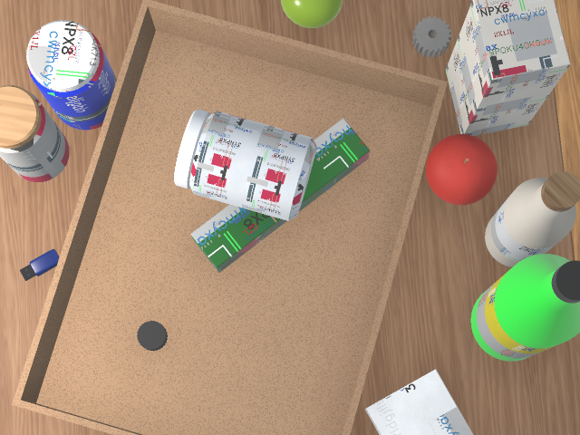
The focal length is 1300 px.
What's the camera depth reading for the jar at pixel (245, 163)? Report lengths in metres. 1.16
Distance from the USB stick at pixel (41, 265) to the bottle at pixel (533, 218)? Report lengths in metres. 0.48
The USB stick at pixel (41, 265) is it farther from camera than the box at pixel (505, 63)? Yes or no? Yes
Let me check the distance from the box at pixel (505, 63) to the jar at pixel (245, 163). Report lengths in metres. 0.25
